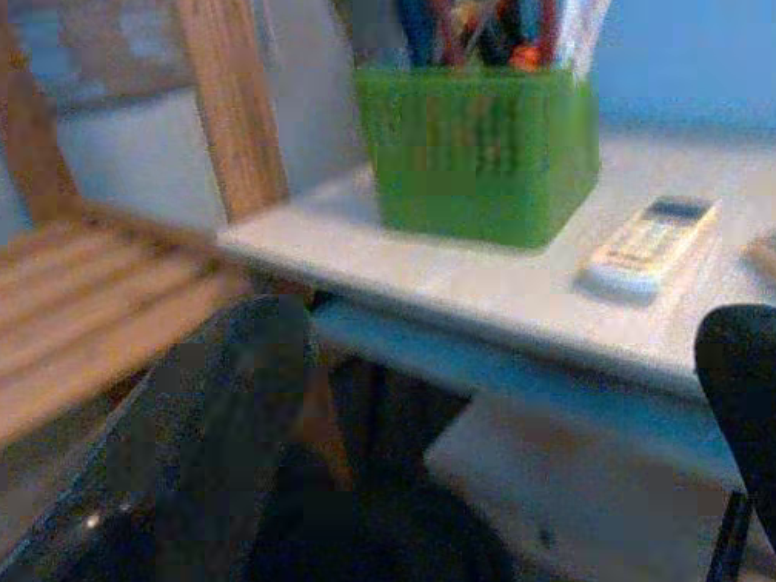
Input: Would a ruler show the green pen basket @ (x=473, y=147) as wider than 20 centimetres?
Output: no
